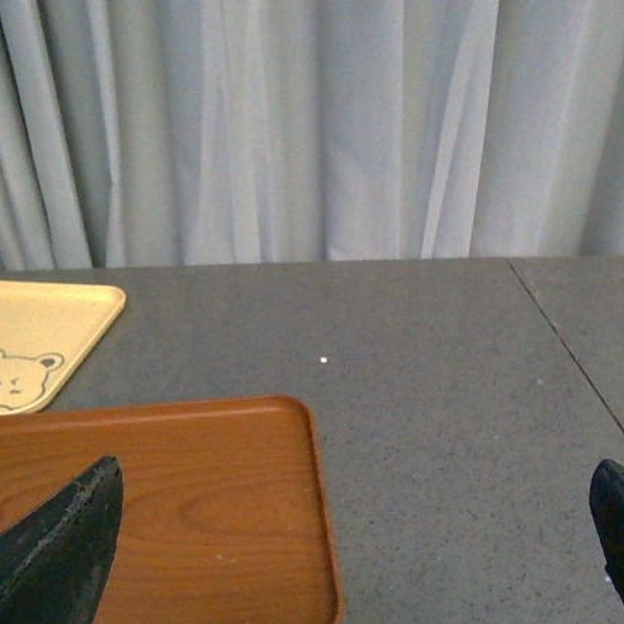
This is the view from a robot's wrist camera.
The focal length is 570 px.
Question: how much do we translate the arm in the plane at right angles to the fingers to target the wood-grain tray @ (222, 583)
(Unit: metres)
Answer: Left 0.062m, down 0.225m.

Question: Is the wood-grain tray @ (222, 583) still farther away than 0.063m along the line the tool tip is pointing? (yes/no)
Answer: Yes.

